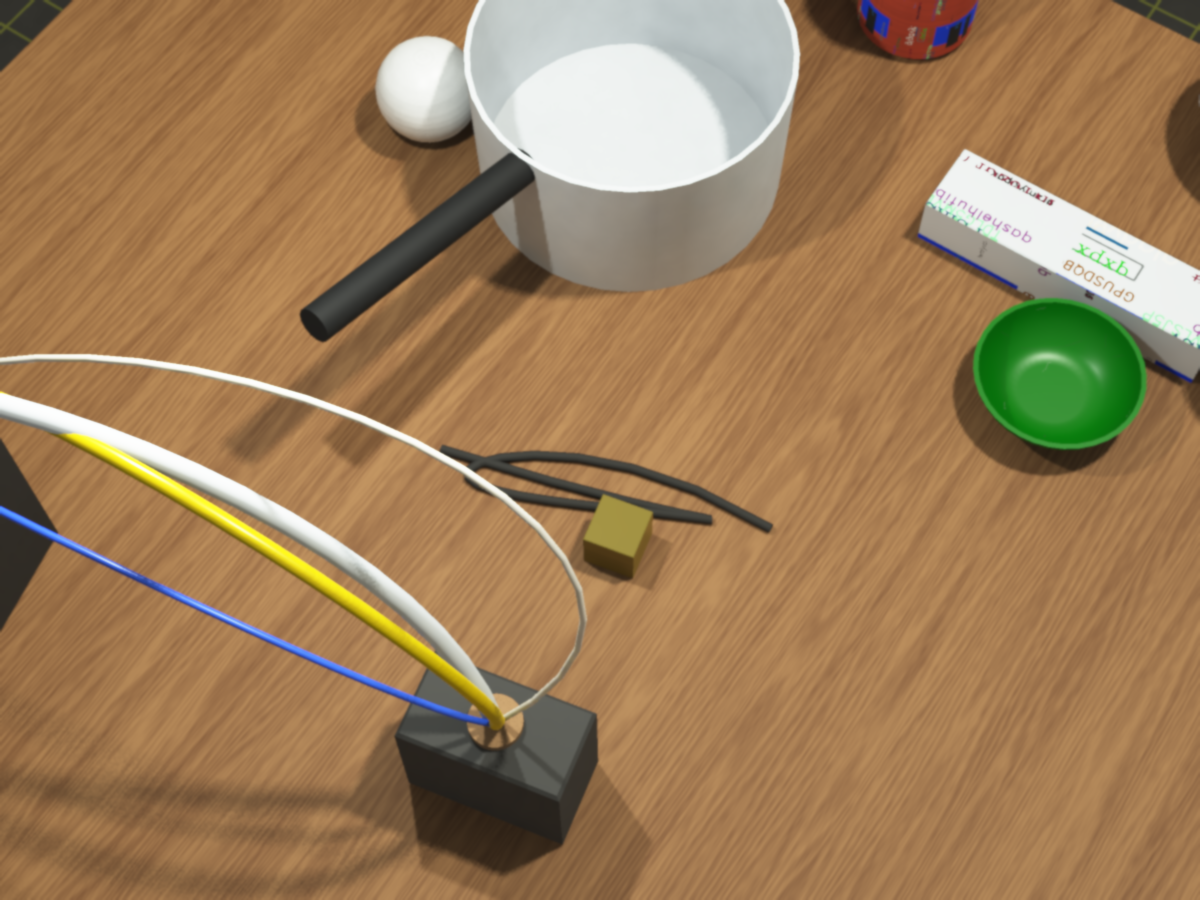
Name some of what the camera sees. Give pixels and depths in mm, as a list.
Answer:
- bowl (1059, 373): 1203 mm
- pot (609, 129): 1287 mm

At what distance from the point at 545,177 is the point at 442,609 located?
10.12 inches

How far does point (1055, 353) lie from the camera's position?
1.209 metres

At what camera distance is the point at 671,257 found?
120.5cm

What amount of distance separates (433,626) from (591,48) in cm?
52.0

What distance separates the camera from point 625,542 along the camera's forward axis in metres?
1.125

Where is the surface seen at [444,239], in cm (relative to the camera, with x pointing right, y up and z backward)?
(-8.7, 11.8, -110.9)

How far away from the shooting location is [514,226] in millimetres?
1228

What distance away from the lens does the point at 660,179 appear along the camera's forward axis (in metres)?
1.269

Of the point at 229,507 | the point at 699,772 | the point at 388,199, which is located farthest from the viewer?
the point at 388,199

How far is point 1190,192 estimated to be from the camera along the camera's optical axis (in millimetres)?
1267

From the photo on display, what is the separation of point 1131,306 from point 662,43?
357mm

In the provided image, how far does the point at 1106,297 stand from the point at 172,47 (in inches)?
24.94

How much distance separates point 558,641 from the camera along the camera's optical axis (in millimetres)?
1131

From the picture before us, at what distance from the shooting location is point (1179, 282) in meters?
1.192

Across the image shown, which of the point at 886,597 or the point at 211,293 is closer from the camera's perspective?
the point at 886,597

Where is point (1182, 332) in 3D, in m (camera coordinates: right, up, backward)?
(0.347, 0.070, -1.176)

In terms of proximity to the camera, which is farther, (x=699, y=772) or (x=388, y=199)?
(x=388, y=199)
